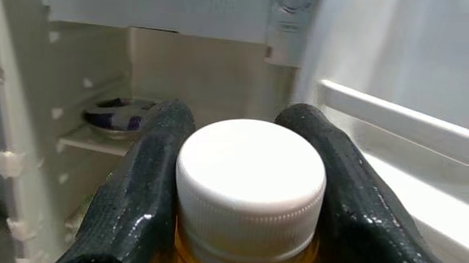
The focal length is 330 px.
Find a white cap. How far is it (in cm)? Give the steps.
Position in the image: (252, 176)
Edge pixels: (179, 199), (321, 199)
Size in pixels = 321 - 179 = 142 px
Actual size ≈ 2.6 cm
Depth = focal length * actual size / size in pixels = 330 * 2.6 / 142 = 6.0 cm
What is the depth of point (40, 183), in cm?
50.3
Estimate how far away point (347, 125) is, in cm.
20.8
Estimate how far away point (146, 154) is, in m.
0.07
